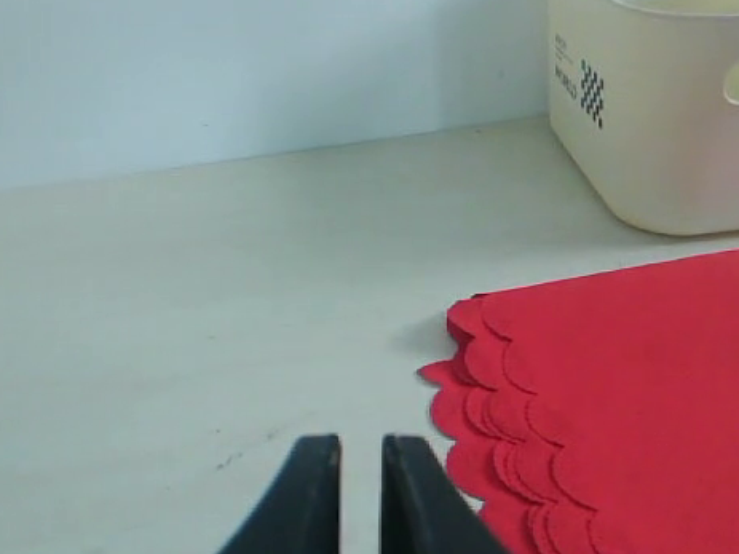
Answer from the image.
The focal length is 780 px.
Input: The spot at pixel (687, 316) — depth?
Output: Roughly 42.7cm from the viewpoint.
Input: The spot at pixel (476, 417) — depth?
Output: Roughly 38.0cm from the viewpoint.
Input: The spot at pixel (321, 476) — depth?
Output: Roughly 10.0cm from the viewpoint.
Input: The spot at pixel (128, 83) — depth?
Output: Roughly 64.5cm from the viewpoint.
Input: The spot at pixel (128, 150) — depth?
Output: Roughly 67.6cm from the viewpoint.
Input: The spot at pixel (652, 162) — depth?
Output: Roughly 51.8cm from the viewpoint.
